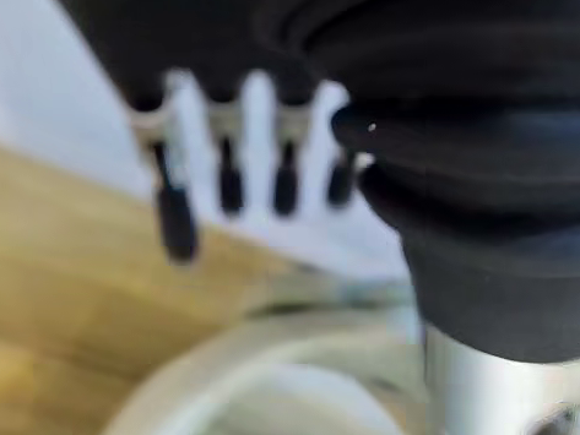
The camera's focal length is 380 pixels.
- I want to know how far the point at (546, 393) is from the camera. Report lengths in inches.
- 3.9 inches
- Is the point at (156, 124) set back farther from the camera than the point at (320, 16)?
- yes
- Now find how far the point at (225, 104) is from the point at (320, 16). Report lengths in inches.
- 2.0 inches
- Compare the depth of the point at (110, 0) and the point at (225, 104). Which is farther?
- the point at (225, 104)
- If you stretched a string from the point at (156, 124) straight to the point at (110, 0), how long would it be (inches)?
- 1.6 inches
- How much farther than the point at (453, 404) is the point at (223, 226) from the camera (inches)?
- 4.5 inches
- How far does the point at (453, 404) sit from the point at (223, 226) (inches)?
- 6.1 inches
